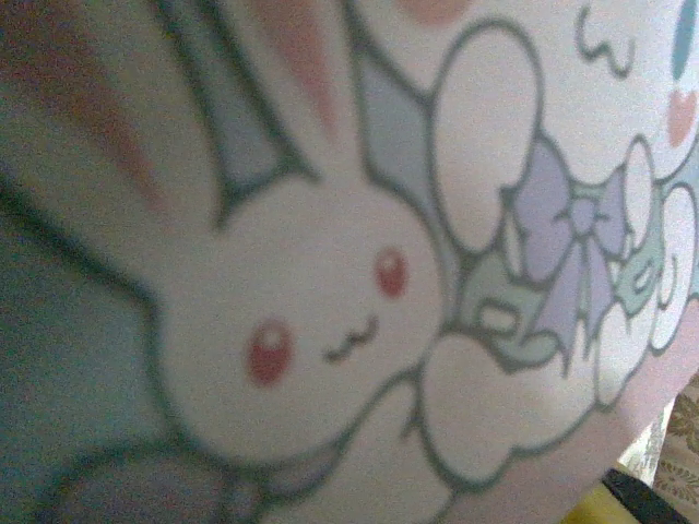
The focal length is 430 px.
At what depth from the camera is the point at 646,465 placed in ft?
1.350

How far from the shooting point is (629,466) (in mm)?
365

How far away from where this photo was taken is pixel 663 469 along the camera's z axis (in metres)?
0.481

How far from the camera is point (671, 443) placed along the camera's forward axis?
1.582ft
